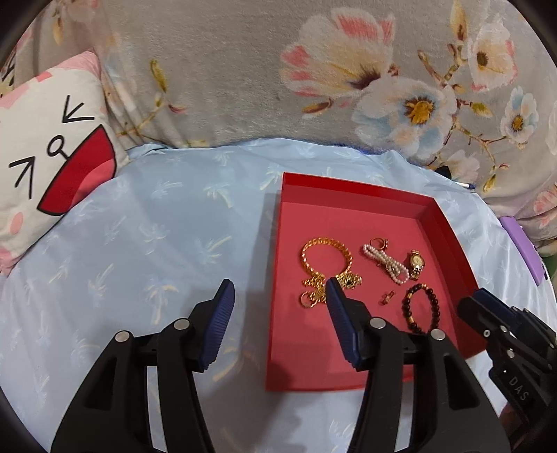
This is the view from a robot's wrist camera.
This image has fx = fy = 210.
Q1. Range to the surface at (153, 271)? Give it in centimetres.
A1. 20.4 centimetres

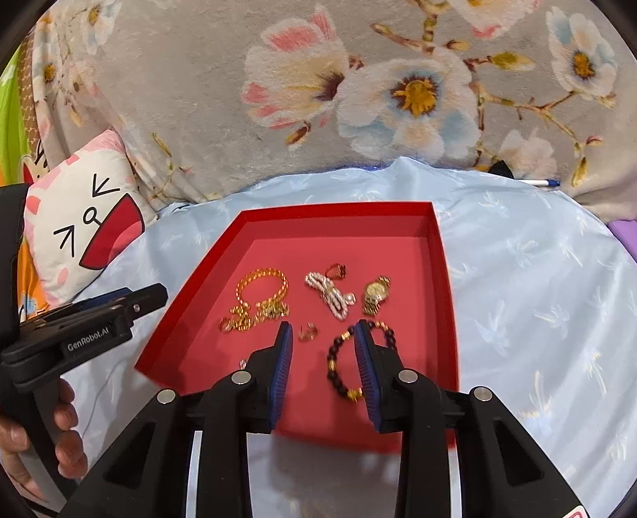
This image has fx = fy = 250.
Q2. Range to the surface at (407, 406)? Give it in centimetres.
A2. 6.2 centimetres

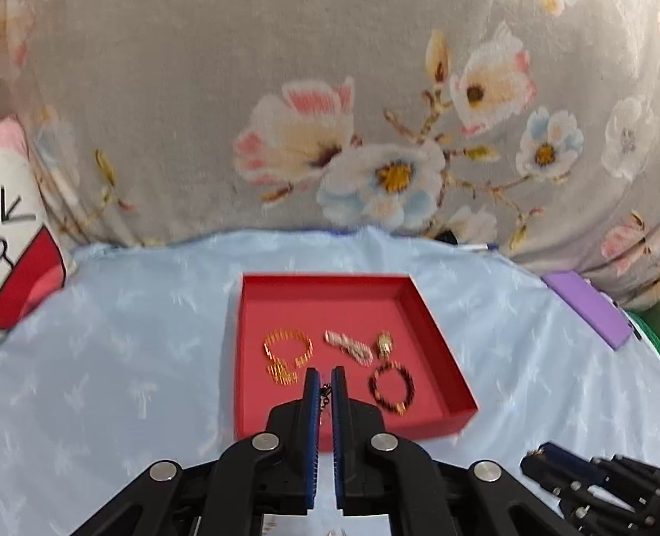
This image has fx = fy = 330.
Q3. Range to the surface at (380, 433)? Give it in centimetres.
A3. 7.8 centimetres

